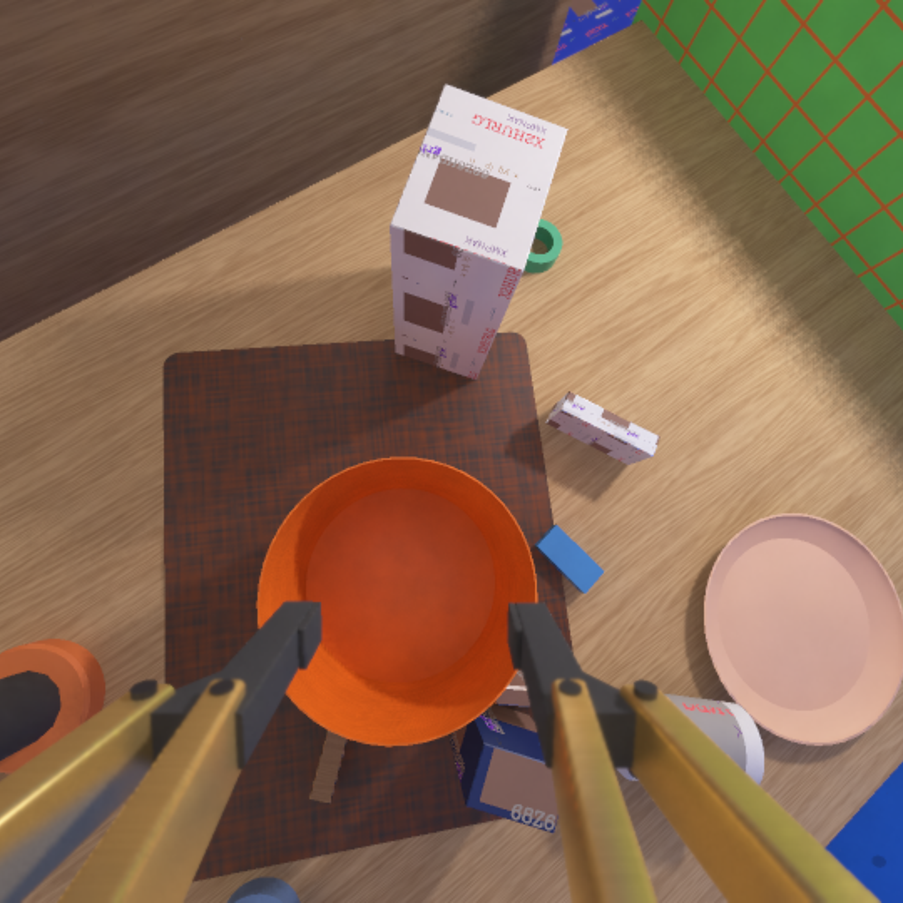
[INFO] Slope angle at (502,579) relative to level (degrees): 80
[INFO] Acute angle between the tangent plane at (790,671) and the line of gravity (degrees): 90
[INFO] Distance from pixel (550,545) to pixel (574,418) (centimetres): 11.7
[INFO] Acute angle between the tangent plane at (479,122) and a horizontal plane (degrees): 0
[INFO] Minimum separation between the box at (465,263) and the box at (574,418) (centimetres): 8.0
